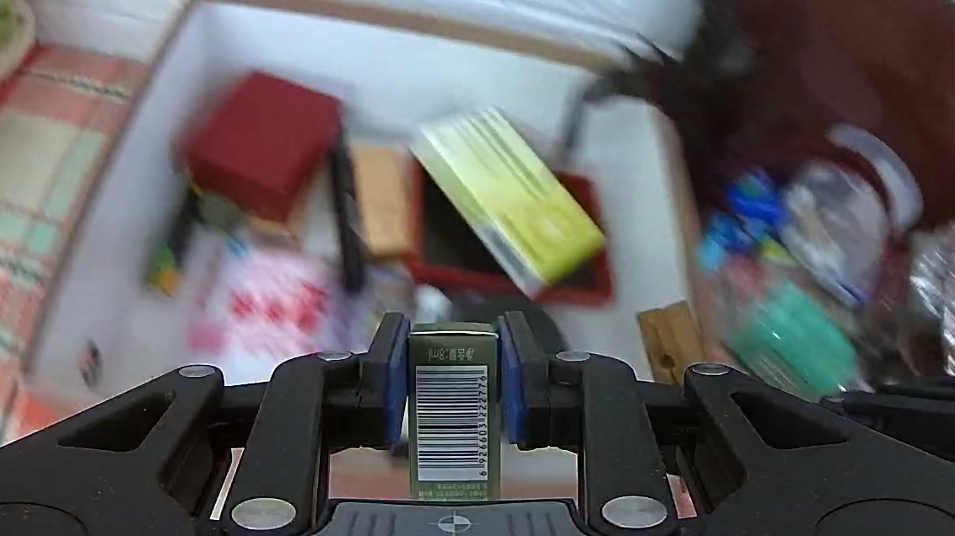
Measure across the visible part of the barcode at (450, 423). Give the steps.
True span ≈ 1.4 cm
Edge pixels: (415, 424), (488, 423)
Span in pixels = √((488 − 415)² + (424 − 423)²) = 73 px
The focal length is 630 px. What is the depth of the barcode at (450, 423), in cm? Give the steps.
Depth = focal length × true span ÷ span in pixels = 630 × 1.4 ÷ 73 = 12.1 cm
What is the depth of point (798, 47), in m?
0.373
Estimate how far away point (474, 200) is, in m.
0.376
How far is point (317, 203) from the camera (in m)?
0.400
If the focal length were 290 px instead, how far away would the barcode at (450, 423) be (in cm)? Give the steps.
Depth = focal length × true span ÷ span in pixels = 290 × 1.4 ÷ 73 = 5.6 cm
